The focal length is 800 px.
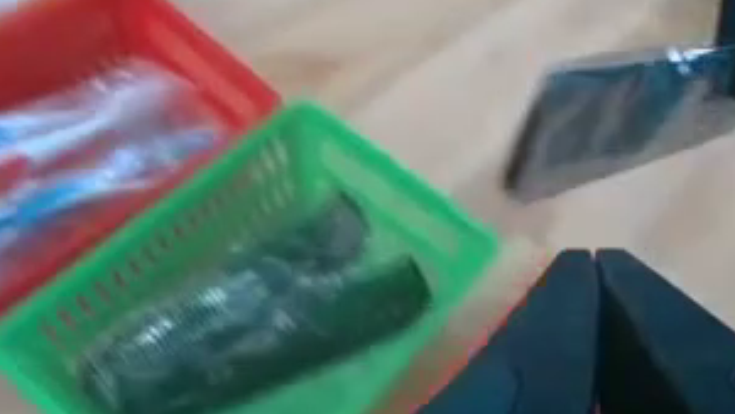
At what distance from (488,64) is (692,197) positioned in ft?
0.46

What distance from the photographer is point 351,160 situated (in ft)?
1.18

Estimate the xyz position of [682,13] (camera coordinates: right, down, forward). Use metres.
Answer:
(0.208, -0.128, 0.492)

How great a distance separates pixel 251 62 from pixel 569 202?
189 millimetres

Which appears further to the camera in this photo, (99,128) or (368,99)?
(368,99)

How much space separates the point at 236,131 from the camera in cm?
38.8

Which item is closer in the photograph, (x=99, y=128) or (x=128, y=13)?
(x=99, y=128)

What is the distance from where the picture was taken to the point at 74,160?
35.9 cm

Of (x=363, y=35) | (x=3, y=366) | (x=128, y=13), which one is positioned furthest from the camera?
(x=363, y=35)

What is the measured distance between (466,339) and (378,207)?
72 mm

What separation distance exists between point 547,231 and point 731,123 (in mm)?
186

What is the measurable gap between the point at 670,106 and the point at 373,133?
24.5 centimetres

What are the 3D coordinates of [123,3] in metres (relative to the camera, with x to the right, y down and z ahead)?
(-0.114, -0.098, 0.404)

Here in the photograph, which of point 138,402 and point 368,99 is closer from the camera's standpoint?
point 138,402

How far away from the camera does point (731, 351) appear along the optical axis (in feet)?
0.23

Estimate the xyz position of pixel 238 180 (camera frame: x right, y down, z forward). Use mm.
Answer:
(-52, -12, 354)

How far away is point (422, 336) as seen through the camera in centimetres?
30.4

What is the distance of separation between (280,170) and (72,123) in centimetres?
8.7

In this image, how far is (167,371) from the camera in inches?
13.25

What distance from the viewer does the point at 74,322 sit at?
0.33 meters

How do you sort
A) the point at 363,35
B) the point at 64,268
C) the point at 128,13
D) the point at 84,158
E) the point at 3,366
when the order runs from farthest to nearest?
the point at 363,35 → the point at 128,13 → the point at 84,158 → the point at 64,268 → the point at 3,366

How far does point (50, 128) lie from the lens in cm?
36.1

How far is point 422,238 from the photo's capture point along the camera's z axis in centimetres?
35.5
